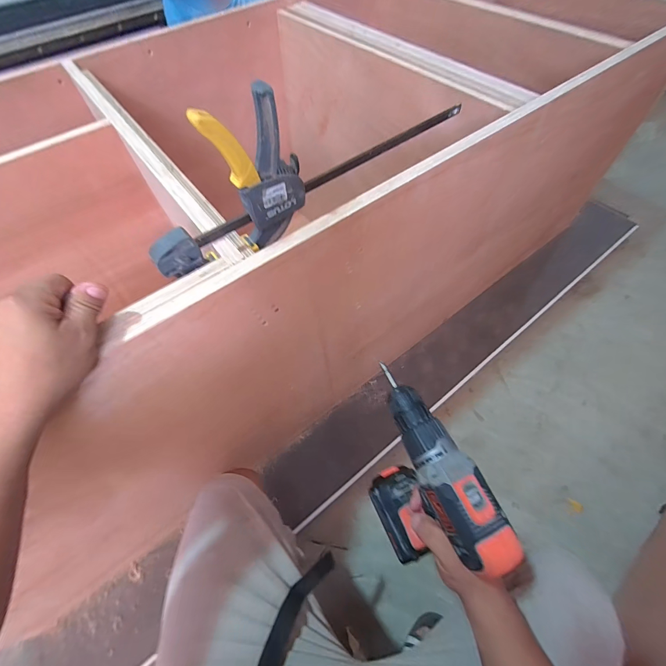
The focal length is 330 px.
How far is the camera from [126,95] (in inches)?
28.98

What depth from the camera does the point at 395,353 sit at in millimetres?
882

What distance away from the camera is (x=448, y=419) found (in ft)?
2.874

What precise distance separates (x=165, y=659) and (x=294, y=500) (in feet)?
1.236

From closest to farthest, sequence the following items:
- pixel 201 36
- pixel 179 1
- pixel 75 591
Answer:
pixel 75 591, pixel 201 36, pixel 179 1

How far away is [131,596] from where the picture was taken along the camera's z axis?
690 millimetres

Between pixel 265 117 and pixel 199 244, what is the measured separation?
0.143 m

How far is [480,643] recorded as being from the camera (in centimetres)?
33.5

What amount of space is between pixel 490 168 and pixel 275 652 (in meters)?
0.753

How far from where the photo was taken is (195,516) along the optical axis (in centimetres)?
55.4

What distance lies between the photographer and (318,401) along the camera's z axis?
784 millimetres

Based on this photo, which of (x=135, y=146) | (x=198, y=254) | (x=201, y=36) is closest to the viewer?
(x=198, y=254)

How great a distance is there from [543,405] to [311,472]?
0.643 m

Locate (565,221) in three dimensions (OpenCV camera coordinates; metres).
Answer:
(0.775, -0.373, 1.084)

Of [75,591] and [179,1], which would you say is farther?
[179,1]

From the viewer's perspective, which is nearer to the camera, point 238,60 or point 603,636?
point 603,636

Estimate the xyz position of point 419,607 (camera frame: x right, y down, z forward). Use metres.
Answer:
(0.184, 0.583, 0.691)

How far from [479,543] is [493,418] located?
25.80 inches

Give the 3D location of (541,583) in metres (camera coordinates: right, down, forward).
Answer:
(0.253, 0.304, 0.395)

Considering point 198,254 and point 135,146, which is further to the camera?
point 135,146

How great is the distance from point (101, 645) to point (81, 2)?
1677 millimetres

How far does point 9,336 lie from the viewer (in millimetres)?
240

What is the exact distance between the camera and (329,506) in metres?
0.778
